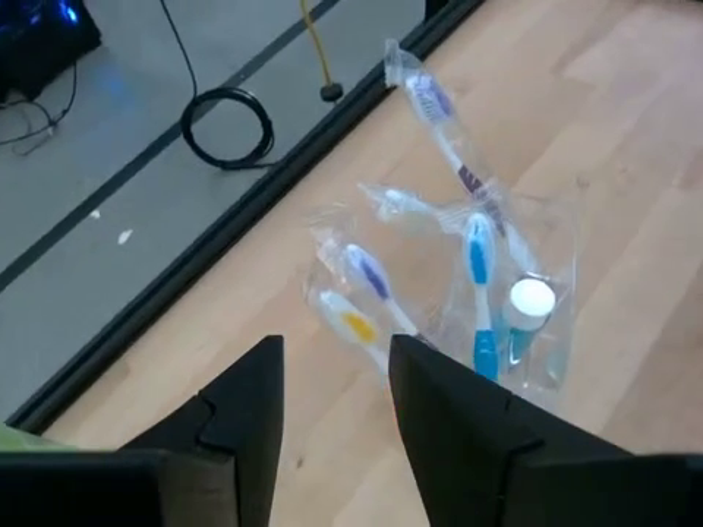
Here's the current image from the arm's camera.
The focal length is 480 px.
Check: the toothbrush at (481, 242) lies to the left of the end effector?
Nope.
What is the depth gap between the gripper fingertips and the toothbrush at (481, 242), along the approach direction only? Reply in plain English.
About 9.2 cm along the axis.
